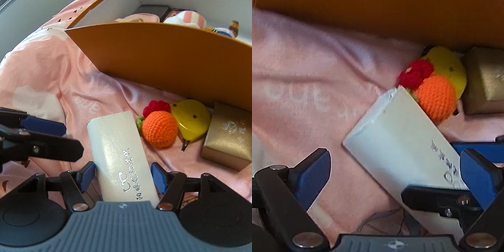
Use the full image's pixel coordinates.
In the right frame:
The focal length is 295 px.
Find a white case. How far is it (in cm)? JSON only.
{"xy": [402, 140], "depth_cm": 19.1}
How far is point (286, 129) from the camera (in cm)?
18.0
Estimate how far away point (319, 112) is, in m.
0.193
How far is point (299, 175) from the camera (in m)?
0.101
